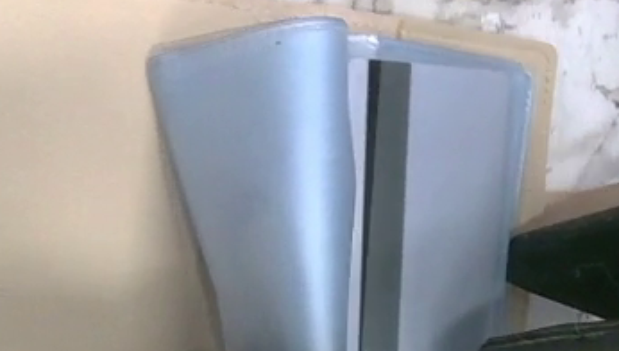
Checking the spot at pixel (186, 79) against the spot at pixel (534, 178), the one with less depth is the spot at pixel (186, 79).
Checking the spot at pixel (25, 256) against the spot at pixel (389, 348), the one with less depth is the spot at pixel (25, 256).
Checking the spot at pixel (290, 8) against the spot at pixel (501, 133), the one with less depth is the spot at pixel (290, 8).
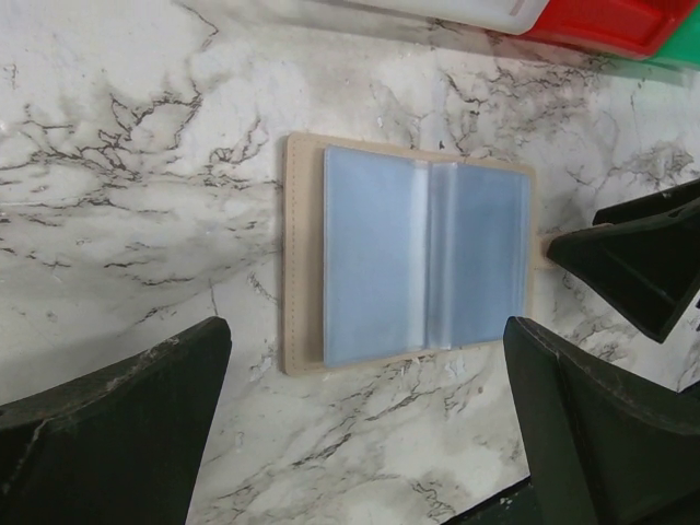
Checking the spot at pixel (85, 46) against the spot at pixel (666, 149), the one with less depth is the spot at pixel (85, 46).
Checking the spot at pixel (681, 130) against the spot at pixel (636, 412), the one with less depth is the spot at pixel (636, 412).
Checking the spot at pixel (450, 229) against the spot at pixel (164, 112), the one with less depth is the spot at pixel (164, 112).
